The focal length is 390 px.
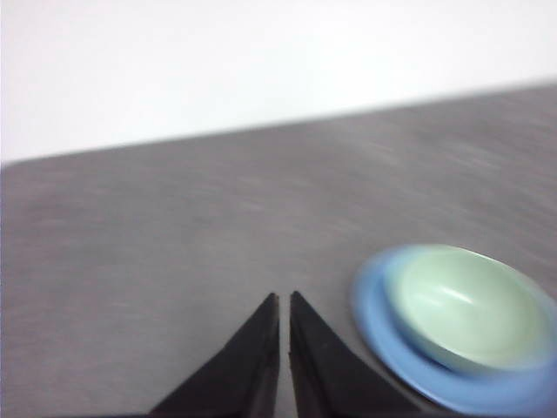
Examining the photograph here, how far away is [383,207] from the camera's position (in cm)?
59.8

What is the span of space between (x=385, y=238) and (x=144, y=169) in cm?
43.0

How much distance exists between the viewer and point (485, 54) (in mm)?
945

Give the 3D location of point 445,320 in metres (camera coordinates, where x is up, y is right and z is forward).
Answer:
(-0.120, 0.173, 0.429)

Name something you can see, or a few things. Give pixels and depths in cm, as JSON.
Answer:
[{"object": "plate", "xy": [382, 326], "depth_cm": 41.6}, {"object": "bowl", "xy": [466, 305], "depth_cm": 43.4}]

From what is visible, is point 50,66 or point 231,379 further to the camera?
point 50,66

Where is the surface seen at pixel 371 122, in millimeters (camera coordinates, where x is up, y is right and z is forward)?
(185, 183, 841)

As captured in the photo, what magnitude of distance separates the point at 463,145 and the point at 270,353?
29.73 inches

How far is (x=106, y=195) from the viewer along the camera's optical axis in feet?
2.08

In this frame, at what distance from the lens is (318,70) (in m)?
0.82

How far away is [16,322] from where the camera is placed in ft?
1.44

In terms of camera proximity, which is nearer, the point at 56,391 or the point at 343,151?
the point at 56,391

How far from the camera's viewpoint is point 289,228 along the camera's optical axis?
0.56 metres

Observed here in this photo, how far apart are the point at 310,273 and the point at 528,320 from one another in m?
0.23

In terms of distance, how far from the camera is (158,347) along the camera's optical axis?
0.41 meters

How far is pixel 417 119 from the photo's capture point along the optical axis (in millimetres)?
846

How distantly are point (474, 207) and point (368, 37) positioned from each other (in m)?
0.43

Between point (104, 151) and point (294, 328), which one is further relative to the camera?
point (104, 151)
